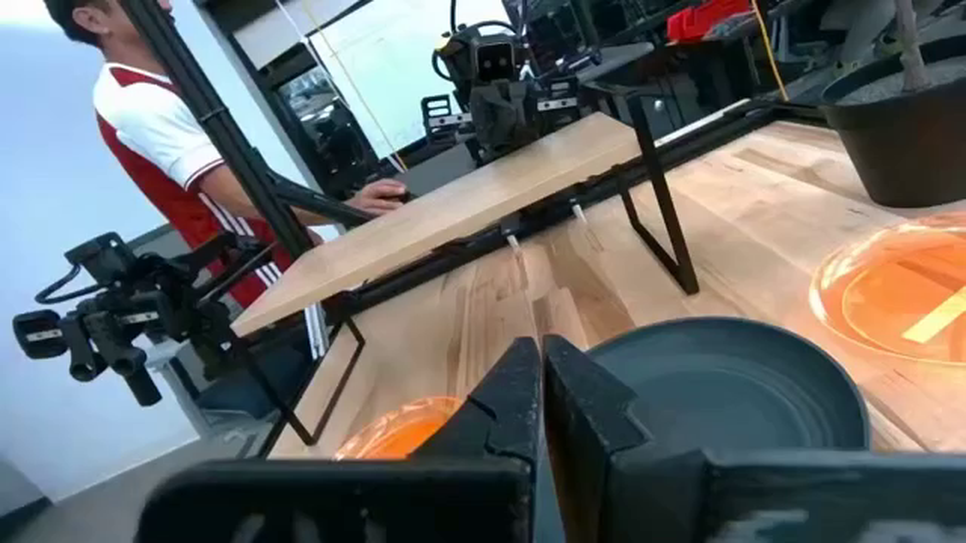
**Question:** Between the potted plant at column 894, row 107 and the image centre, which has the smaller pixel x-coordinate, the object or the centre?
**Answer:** the centre

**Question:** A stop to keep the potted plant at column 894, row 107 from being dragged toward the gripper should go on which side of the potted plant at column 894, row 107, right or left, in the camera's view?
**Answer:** left

